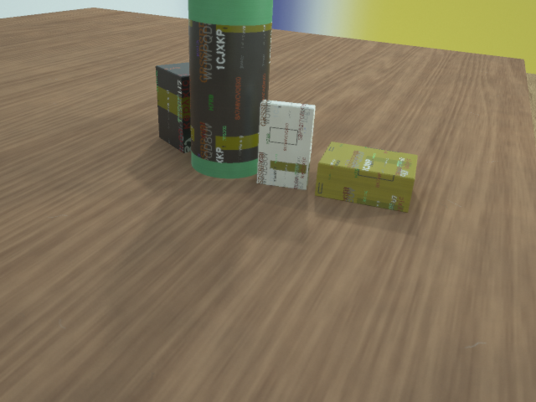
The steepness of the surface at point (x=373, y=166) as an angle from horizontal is 0 deg.
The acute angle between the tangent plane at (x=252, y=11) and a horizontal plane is 90 deg.
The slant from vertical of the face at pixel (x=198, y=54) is 0 deg.
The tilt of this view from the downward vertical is 63 deg.
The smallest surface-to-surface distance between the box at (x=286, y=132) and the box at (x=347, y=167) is 0.009 m.
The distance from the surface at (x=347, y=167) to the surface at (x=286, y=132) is 0.057 m.
